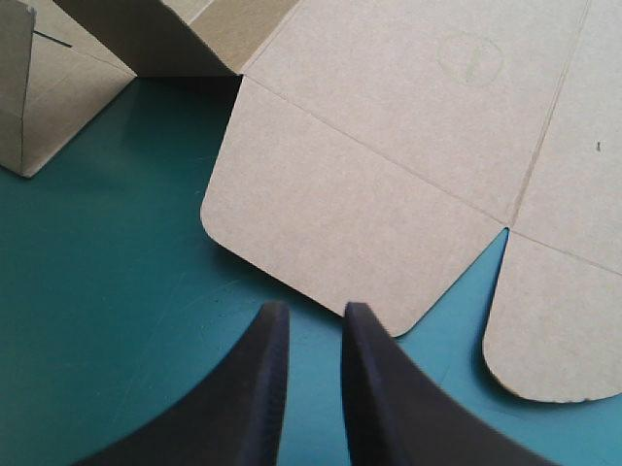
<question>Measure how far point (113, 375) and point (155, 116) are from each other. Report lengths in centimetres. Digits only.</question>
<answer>16.6</answer>
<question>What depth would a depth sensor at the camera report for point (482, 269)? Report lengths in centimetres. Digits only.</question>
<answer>26.2</answer>
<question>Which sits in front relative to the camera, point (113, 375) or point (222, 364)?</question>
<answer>point (222, 364)</answer>
